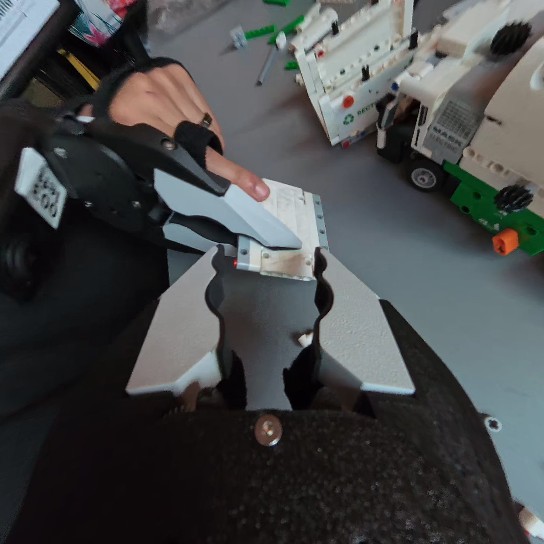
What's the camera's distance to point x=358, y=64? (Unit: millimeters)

214 millimeters

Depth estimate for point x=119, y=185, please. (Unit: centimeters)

13.9 centimeters

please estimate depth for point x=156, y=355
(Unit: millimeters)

70 millimeters

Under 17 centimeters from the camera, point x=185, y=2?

No

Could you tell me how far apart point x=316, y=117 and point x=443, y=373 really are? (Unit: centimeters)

26.0 centimeters

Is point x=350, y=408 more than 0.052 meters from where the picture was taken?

Yes

